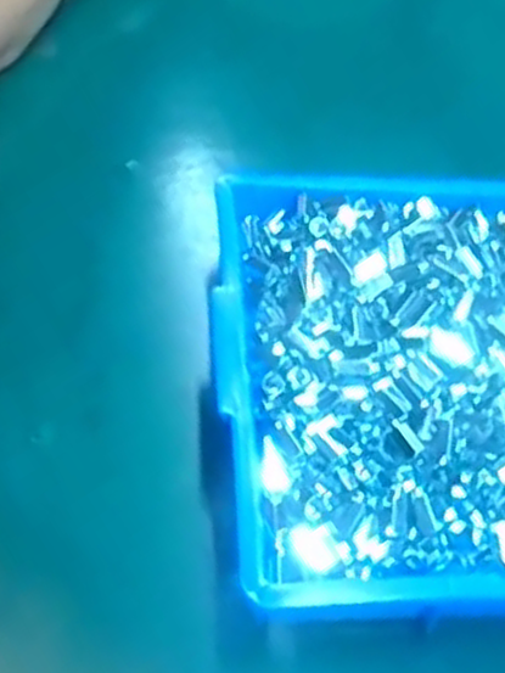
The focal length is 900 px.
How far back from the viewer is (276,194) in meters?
0.57

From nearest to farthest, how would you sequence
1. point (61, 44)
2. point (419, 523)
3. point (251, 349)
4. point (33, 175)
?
point (419, 523) → point (251, 349) → point (33, 175) → point (61, 44)

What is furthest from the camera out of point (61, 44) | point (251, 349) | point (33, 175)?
point (61, 44)

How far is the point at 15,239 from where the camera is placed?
0.61m

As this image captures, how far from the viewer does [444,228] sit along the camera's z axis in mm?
515

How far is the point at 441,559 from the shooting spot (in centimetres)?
40.6

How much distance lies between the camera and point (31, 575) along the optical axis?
43.8 cm

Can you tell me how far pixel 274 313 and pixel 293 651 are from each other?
0.575 ft

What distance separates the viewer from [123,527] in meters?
0.45

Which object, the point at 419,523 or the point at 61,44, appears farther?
the point at 61,44

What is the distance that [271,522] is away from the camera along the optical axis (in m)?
0.41

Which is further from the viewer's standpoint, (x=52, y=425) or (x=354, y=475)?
(x=52, y=425)

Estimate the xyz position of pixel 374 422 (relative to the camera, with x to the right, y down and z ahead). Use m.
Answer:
(0.058, 0.041, 0.428)

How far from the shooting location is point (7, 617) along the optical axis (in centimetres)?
42.9

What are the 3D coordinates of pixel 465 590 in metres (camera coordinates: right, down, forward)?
(0.095, 0.114, 0.404)

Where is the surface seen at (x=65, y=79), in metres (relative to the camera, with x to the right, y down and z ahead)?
(-0.154, -0.211, 0.736)

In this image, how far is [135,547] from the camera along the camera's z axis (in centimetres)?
44.4

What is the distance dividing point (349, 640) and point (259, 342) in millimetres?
156

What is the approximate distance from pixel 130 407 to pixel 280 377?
90 millimetres

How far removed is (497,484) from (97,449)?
20.2 cm

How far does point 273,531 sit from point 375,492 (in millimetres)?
51

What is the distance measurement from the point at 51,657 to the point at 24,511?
73 mm

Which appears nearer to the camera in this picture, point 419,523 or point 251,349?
point 419,523
